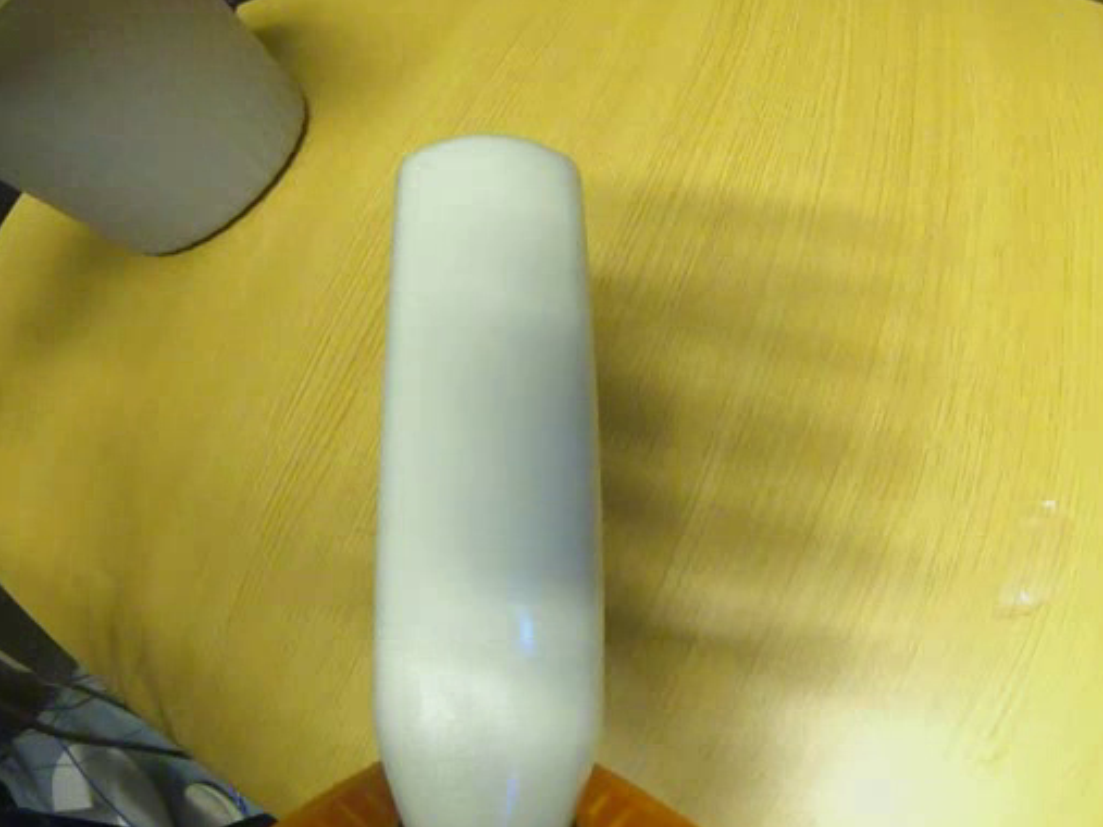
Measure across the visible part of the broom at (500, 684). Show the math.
Physical size ≈ 3.3 cm
Endpoints: (375, 684), (601, 684)
Size in pixels = 601 - 375 = 226 px
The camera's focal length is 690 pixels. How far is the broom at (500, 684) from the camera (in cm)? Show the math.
Depth = focal length × physical size / size in pixels = 690 × 3.3 / 226 = 10.1 cm
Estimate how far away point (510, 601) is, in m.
0.095
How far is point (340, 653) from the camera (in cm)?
29.9
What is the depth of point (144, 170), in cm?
32.5
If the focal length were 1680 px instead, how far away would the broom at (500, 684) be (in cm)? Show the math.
Depth = focal length × physical size / size in pixels = 1680 × 3.3 / 226 = 24.5 cm
